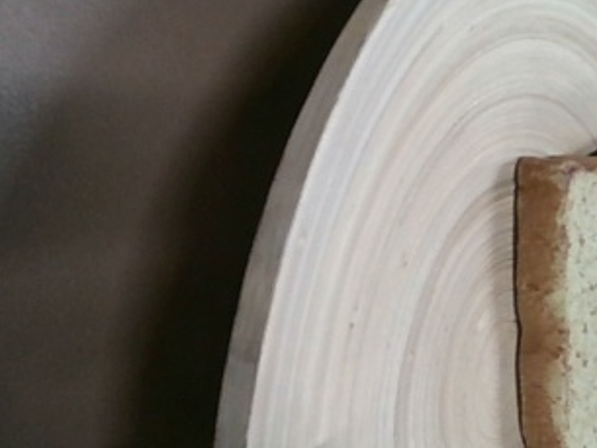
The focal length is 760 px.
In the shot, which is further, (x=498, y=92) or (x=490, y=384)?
(x=490, y=384)

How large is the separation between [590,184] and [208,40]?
0.444 feet

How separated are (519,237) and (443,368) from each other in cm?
5.3

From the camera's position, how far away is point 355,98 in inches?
5.49

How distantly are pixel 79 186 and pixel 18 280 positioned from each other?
22mm

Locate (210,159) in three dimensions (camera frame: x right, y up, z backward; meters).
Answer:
(-0.020, 0.015, -0.175)

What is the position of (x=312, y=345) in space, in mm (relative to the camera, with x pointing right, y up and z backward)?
(3, -24, -151)

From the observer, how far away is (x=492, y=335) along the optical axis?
9.58 inches

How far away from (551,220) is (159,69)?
0.135m

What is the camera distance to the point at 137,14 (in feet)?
0.522

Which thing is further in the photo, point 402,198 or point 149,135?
point 402,198

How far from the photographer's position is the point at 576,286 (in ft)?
0.798

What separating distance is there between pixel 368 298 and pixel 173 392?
5.0cm

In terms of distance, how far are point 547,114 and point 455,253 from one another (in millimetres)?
61

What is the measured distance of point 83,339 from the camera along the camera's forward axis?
154mm

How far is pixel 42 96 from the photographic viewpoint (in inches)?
5.71

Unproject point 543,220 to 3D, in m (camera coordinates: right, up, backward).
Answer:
(0.078, 0.001, -0.237)

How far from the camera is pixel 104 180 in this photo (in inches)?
6.13

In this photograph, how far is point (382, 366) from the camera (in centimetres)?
19.1

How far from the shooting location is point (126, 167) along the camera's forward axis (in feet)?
0.521

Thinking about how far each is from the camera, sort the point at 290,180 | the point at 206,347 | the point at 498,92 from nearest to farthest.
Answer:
the point at 290,180, the point at 206,347, the point at 498,92

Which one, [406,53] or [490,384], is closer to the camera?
[406,53]

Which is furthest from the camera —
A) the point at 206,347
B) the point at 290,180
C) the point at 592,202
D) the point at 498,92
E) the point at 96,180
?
the point at 592,202
